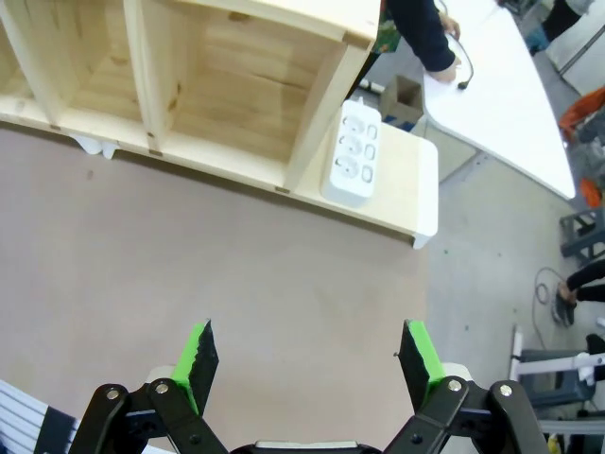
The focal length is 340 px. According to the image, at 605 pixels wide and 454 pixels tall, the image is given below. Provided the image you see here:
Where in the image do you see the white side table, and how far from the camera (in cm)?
(501,103), 86.8 cm

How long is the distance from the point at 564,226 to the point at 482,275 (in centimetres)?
115.9

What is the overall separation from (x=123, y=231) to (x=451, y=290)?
1.607 metres

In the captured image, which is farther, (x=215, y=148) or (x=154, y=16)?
(x=215, y=148)

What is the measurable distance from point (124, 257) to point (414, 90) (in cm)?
178.6

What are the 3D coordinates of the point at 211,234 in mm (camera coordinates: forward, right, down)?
(497, -137, -1)

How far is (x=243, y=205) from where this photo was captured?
52.4 centimetres

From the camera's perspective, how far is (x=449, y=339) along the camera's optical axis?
1560 millimetres

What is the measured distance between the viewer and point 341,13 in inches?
9.12

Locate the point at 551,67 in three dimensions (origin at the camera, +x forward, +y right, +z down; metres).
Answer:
(3.316, 3.304, -2.220)

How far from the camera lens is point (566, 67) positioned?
3142mm

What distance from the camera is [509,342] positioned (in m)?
1.650

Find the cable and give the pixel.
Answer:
(462, 85)

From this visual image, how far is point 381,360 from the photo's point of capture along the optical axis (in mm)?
497

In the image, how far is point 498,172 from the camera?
2.095m

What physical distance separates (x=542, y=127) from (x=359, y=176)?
0.869m

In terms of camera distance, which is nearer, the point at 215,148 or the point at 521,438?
the point at 521,438

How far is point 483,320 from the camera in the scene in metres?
1.651

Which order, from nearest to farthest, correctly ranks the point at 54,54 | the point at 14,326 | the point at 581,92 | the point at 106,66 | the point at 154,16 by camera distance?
the point at 154,16 → the point at 54,54 → the point at 14,326 → the point at 106,66 → the point at 581,92

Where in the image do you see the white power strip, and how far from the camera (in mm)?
[355,156], 501 mm
